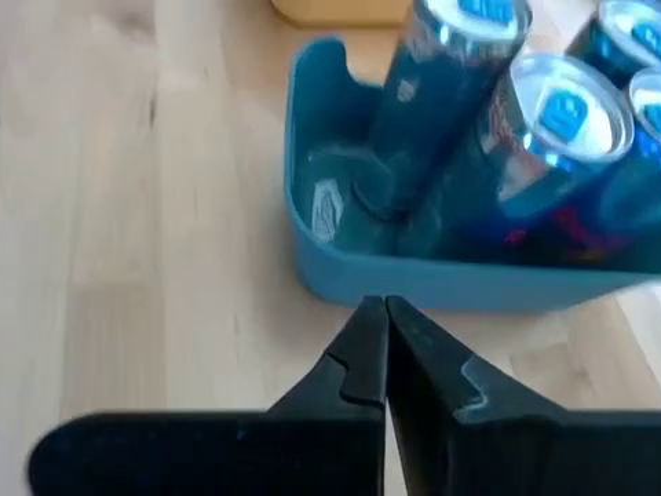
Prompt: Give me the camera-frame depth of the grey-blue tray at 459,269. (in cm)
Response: 19 cm

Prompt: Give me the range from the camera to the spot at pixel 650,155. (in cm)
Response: 16 cm

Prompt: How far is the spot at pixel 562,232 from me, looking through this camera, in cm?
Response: 21 cm

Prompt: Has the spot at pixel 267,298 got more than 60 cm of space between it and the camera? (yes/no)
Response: no

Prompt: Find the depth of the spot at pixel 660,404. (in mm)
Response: 258 mm

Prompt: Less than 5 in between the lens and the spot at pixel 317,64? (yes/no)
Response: no

